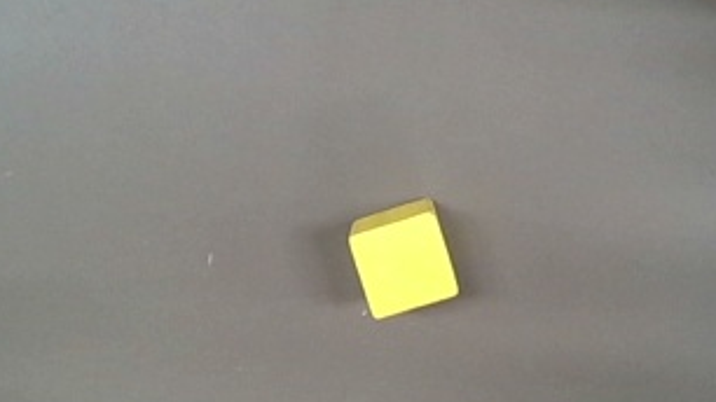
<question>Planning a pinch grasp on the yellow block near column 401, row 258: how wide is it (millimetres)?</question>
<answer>50 mm</answer>
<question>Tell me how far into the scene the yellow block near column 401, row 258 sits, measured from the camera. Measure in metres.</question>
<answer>0.492 m</answer>
